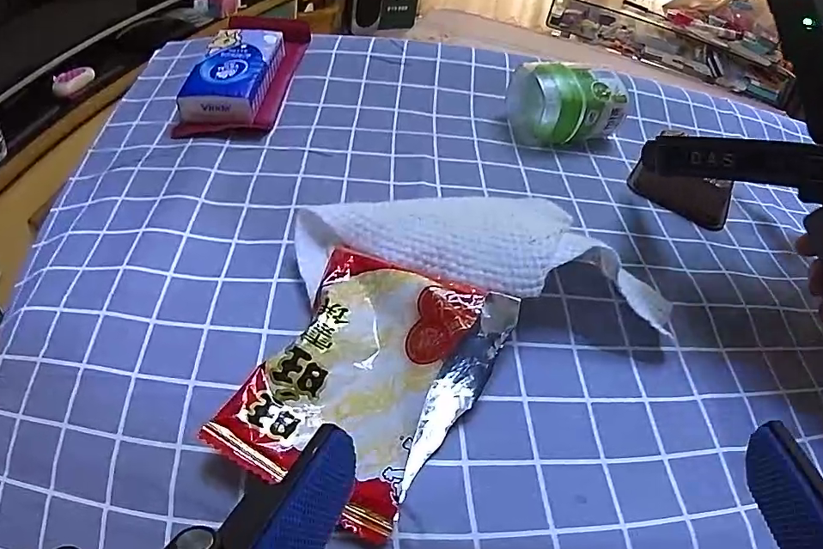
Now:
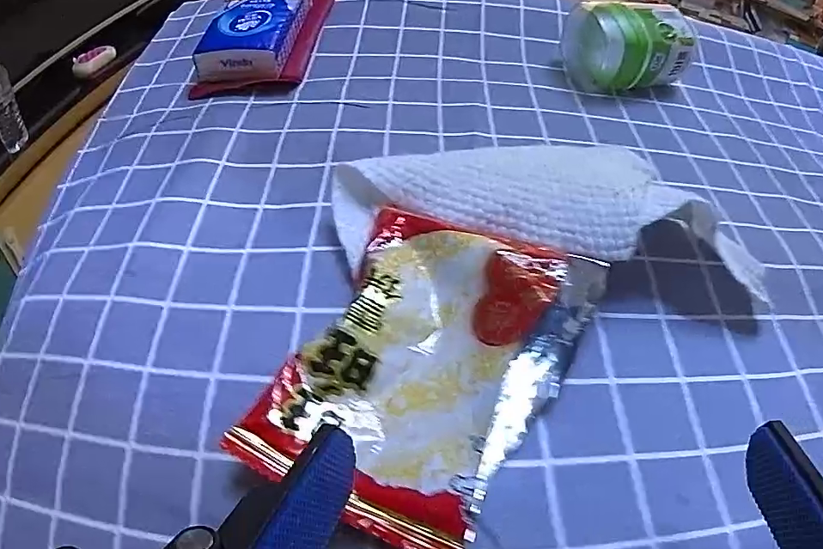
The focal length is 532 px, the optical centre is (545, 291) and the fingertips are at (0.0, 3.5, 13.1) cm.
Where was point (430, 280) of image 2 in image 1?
[373, 309]
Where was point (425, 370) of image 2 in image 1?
[367, 383]
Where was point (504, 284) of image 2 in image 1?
[433, 315]
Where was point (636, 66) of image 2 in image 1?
[571, 123]
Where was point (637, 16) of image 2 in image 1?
[574, 76]
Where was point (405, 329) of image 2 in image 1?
[351, 349]
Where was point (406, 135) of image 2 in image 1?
[362, 182]
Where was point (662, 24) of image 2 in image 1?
[597, 83]
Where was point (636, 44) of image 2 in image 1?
[571, 102]
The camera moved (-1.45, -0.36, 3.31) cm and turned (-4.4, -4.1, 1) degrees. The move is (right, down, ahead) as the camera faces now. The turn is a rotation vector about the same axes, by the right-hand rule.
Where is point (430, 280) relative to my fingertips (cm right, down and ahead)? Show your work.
In image 1: (373, 309)
Lens distortion: too large to triangulate
Estimated depth ≈ 15.7 cm
Right of the camera = (x − centre x) × depth / focal length = (430 − 545) × 15.7 / 532 = -3.4 cm
Down from the camera = (y − centre y) × depth / focal length = (280 − 291) × 15.7 / 532 = -0.3 cm
Offset = (right, down, depth) − fingertips = (-3.4, -0.3, 15.7) − (0.0, 3.5, 13.1) = (-3.4, -3.8, 2.6) cm
Would closing now pinch that exact spot? no
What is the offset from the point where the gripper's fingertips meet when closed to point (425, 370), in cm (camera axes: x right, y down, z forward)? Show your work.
In image 1: (367, 383)
Lens distortion: too large to triangulate
Estimated depth ≈ 14.5 cm
Right of the camera = (x − centre x) × depth / focal length = (425 − 545) × 14.5 / 532 = -3.3 cm
Down from the camera = (y − centre y) × depth / focal length = (370 − 291) × 14.5 / 532 = 2.2 cm
Offset = (right, down, depth) − fingertips = (-3.3, 2.2, 14.5) − (0.0, 3.5, 13.1) = (-3.3, -1.3, 1.4) cm
Would closing now pinch that exact spot? no
